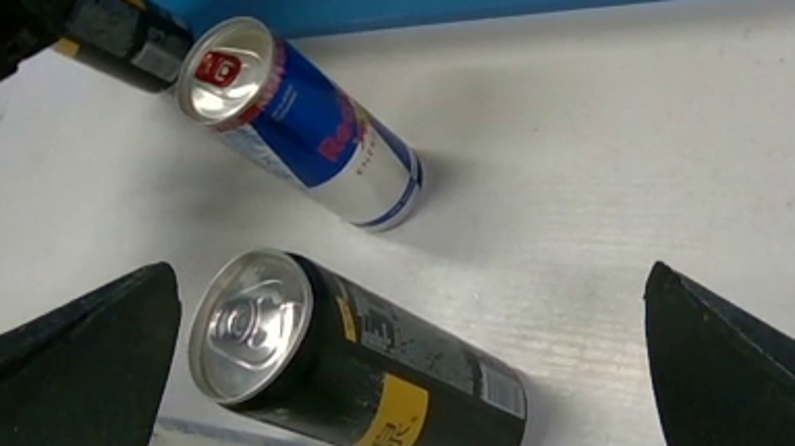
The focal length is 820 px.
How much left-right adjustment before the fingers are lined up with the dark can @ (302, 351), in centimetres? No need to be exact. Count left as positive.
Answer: 3
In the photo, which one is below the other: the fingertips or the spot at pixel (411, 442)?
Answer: the spot at pixel (411, 442)
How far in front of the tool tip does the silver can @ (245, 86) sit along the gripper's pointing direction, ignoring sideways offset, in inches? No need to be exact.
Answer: 6
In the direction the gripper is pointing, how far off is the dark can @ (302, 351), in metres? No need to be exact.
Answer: 0.04
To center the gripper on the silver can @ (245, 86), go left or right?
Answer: left
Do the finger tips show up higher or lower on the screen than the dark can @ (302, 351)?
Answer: higher
